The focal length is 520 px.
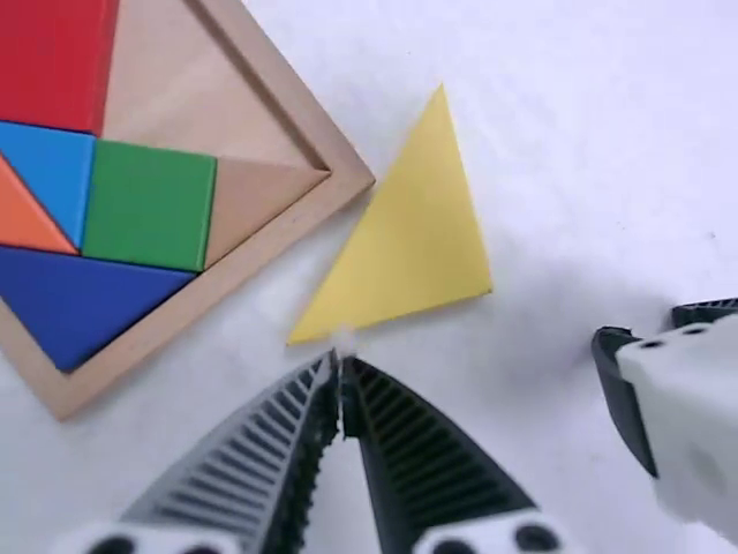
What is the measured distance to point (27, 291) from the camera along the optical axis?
165mm

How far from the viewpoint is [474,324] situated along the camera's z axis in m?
0.180

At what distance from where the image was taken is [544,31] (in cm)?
18.4

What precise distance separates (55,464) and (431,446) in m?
0.136

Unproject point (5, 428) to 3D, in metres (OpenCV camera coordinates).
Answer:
(-0.117, 0.049, 0.167)

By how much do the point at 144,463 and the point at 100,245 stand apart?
0.237ft

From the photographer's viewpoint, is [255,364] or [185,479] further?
[255,364]

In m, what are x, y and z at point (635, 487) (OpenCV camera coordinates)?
(0.094, 0.074, 0.185)

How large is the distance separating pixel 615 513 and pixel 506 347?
0.230ft

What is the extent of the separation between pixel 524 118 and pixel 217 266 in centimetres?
11.7

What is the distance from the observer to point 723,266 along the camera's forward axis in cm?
18.7

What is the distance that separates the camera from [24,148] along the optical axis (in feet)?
0.538

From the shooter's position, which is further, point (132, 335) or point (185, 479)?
point (132, 335)

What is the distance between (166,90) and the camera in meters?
0.173

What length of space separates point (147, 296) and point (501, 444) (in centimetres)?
12.9

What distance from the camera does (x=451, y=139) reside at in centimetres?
18.0

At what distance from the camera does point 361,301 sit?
0.175 meters

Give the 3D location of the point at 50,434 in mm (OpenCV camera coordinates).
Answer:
(-103, 51, 169)

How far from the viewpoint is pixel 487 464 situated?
92 millimetres

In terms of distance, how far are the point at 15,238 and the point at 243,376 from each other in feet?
0.273
